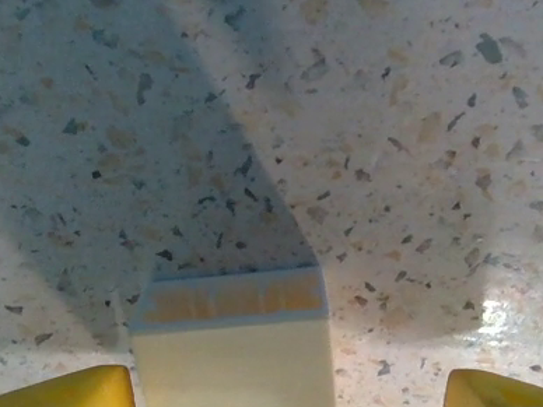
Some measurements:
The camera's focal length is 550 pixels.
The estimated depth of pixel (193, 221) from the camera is 9.4 cm.
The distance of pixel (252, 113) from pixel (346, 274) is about 3.3 cm.
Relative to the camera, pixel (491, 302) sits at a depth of 9.9 cm.
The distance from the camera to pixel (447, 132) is 8.8 cm.
